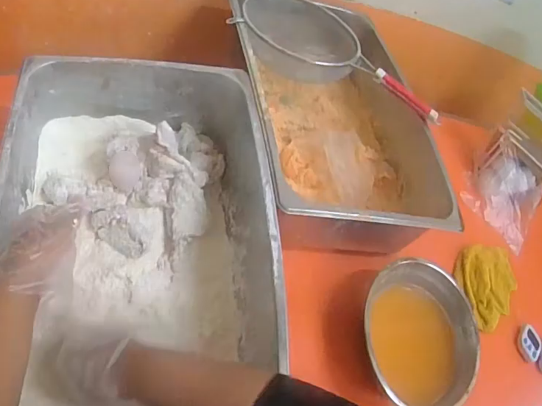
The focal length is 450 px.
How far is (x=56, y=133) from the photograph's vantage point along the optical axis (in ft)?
2.06

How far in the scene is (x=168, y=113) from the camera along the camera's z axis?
2.218 feet

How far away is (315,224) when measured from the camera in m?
0.66

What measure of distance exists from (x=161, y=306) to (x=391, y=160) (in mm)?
513

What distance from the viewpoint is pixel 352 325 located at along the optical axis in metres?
0.66

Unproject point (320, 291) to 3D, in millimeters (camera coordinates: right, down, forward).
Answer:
(84, 134, 707)

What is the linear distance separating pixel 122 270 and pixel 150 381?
0.23 meters

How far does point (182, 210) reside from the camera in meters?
0.61

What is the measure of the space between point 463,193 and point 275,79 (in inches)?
18.02

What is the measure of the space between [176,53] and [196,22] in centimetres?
9.4

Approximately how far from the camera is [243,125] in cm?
62.1

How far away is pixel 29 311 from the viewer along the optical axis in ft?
1.15

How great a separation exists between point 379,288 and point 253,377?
12.27 inches

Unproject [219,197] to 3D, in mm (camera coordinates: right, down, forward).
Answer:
(-77, -9, 675)

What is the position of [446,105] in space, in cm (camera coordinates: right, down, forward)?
(47.2, -24.1, 109.0)

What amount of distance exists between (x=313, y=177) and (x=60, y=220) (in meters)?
0.45

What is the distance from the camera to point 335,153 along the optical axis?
732 millimetres

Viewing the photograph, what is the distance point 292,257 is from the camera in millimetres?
755
